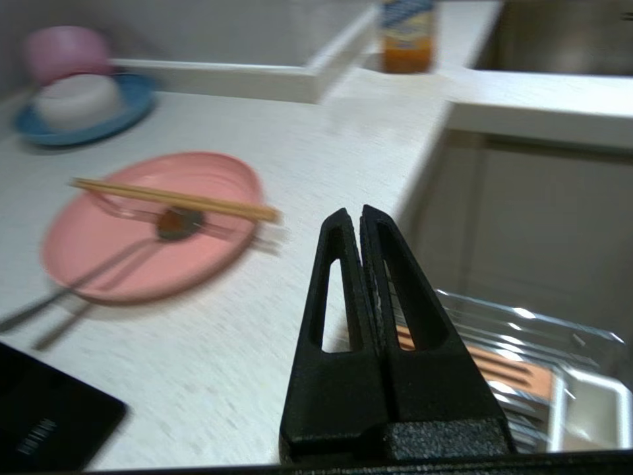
Question: For this image, determine the depth of the blue plate at (126, 115).
Answer: I'd estimate 578 millimetres.

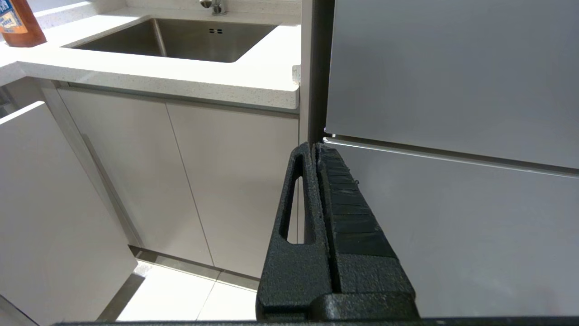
Question: For this image, determine the depth of the grey fridge at (453, 136).
Answer: I'd estimate 445 millimetres.

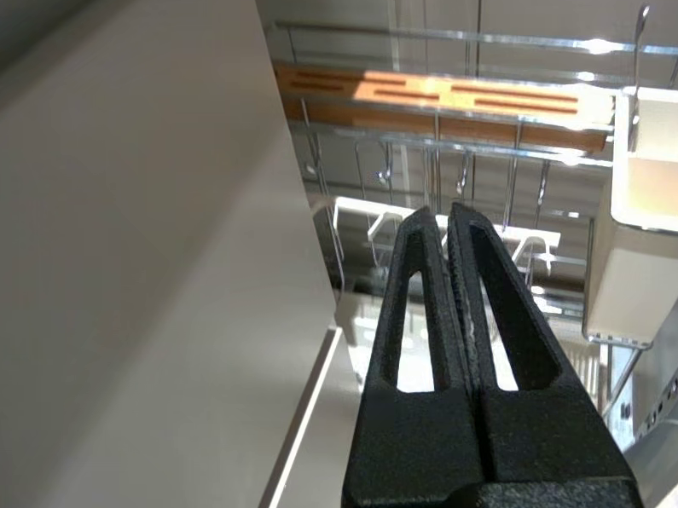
Question: For this image, determine the depth of the rack at (444, 122).
Answer: I'd estimate 500 millimetres.

